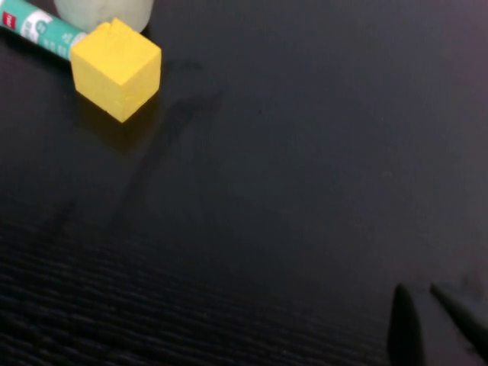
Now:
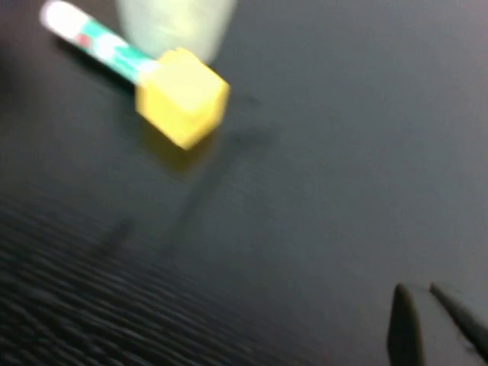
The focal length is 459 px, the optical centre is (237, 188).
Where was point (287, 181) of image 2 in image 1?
[237, 146]
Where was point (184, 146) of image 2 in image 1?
[121, 119]
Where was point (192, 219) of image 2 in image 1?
[139, 195]
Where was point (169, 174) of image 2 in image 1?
[110, 152]
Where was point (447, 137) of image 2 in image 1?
[400, 83]
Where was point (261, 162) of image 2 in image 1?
[208, 128]
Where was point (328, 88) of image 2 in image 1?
[273, 44]
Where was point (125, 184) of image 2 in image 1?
[63, 167]
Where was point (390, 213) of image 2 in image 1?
[346, 166]
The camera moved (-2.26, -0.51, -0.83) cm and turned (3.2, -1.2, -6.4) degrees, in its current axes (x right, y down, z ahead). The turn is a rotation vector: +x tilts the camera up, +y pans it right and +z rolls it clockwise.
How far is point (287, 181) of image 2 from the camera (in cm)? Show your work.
Match in image 1: (237, 146)
Lens distortion: small
Without the rotation = (237, 146) rotated by (-3.2, 1.2, 6.4) degrees = (250, 172)
Parallax in x = 250 − 287 = -37 px
Pixels from centre = 250 − 237 = 13 px
Depth = (focal length × move right − pixels from centre × move ahead) / parallax = (459 × (-2.26) − 13 × (-0.83)) / (-37) = (-1037.34 − (-10.79)) / (-37) = -1026.55 / (-37) = 27.7 cm
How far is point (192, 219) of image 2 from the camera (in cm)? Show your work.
Match in image 1: (139, 195)
Lens distortion: small
Without the rotation = (139, 195) rotated by (-3.2, 1.2, 6.4) degrees = (147, 210)
Parallax in x = 147 − 192 = -45 px
Pixels from centre = 147 − 237 = -90 px
Depth = (focal length × move right − pixels from centre × move ahead) / parallax = (459 × (-2.26) − (-90) × (-0.83)) / (-45) = (-1037.34 − 74.7) / (-45) = -1112.04 / (-45) = 24.7 cm
